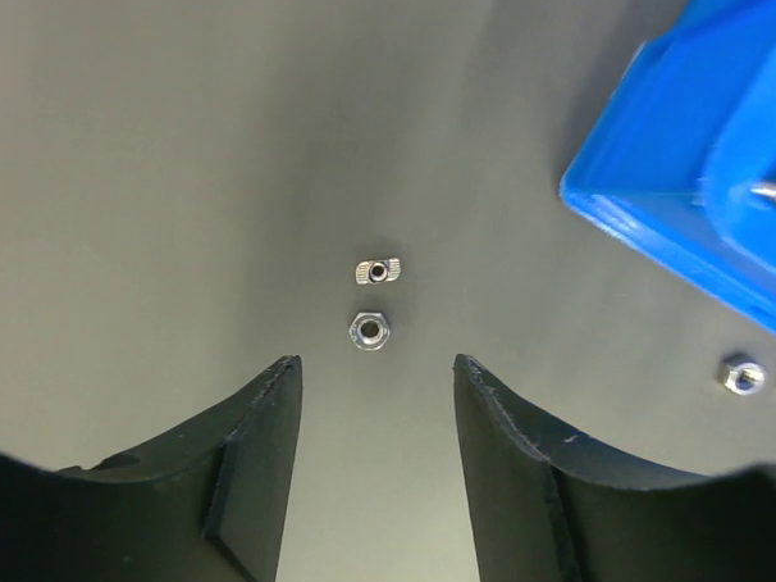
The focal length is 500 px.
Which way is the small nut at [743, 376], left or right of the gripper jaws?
Right
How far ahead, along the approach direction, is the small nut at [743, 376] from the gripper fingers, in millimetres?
20mm
